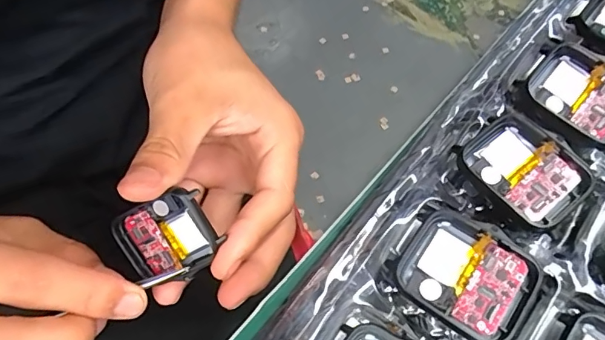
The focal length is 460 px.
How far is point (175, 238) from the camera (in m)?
0.195
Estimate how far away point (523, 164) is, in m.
0.174
